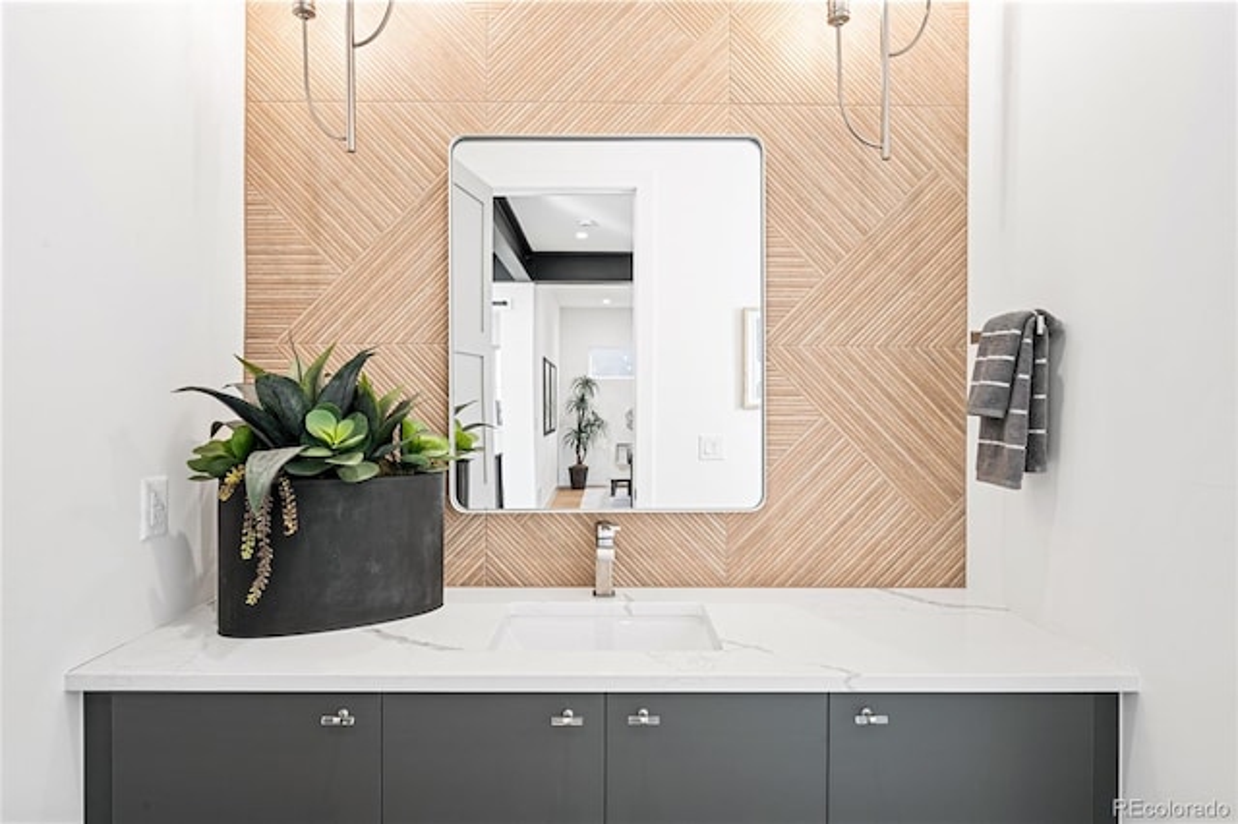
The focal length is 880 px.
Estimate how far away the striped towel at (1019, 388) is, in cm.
153.4
